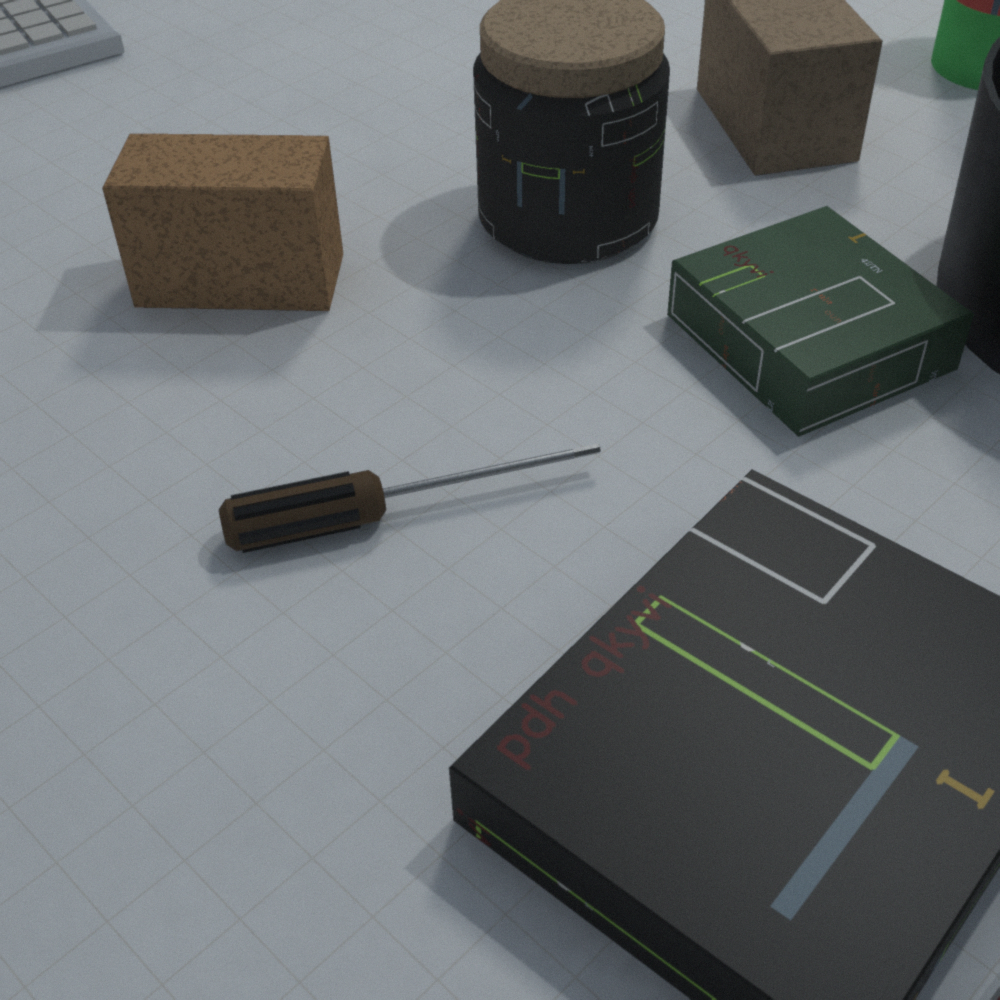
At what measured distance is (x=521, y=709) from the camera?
0.373 metres

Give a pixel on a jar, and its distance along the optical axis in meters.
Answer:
(570, 126), 0.523 meters

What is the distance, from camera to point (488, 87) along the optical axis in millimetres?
535

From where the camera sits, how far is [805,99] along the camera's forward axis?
1.970ft

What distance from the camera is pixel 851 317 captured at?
49.9 cm

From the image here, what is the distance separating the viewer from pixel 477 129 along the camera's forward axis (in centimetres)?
55.8

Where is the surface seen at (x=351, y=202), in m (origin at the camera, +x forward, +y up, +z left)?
(0.616, 0.140, 0.070)

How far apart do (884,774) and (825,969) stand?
0.198 feet

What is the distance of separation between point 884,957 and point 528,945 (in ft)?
0.306

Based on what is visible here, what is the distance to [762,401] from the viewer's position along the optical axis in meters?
0.507

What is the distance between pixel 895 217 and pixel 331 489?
306 mm

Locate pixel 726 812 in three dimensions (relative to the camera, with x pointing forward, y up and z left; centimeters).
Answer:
(34.8, -8.3, -6.0)

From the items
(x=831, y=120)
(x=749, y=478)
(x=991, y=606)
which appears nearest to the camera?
(x=991, y=606)

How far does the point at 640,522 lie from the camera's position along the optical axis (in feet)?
1.525

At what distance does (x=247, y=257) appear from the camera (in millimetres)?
538

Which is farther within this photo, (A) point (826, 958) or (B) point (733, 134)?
(B) point (733, 134)

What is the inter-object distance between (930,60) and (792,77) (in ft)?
0.511

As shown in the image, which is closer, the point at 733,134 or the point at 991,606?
the point at 991,606
